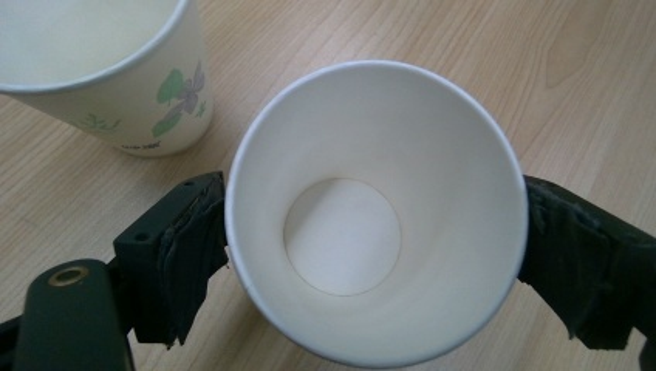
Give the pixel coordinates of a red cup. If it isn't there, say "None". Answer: None
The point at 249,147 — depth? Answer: 7.8 cm.
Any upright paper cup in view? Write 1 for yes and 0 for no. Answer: 1
